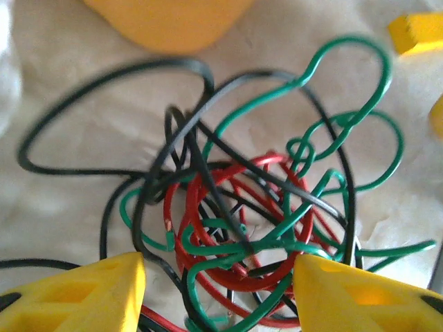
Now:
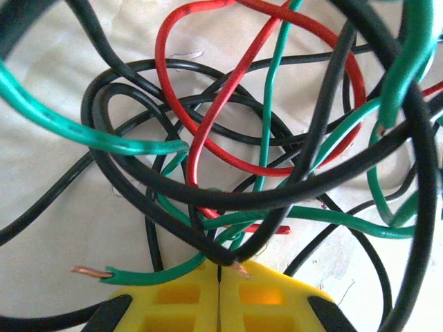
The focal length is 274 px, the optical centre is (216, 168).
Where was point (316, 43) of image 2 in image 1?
[243, 135]
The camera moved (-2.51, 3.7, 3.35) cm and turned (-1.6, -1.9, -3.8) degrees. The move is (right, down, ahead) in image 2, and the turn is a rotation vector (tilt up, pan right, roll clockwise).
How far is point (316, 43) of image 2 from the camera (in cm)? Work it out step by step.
Same point in image 1: (243, 135)
Lens distortion: small
Corrected for the turn = (243, 135) rotated by (1.6, 1.9, 3.8) degrees = (255, 129)
Shift in y = 129 − 43 = 86 px
Pixels from centre = 129 − 168 = -39 px
Depth = (focal length × move down − pixels from centre × move ahead) / shift = (274 × 3.7 − (-39) × 3.35) / 86 = (1013.8 − (-130.65)) / 86 = 1144.45 / 86 = 13.3 cm
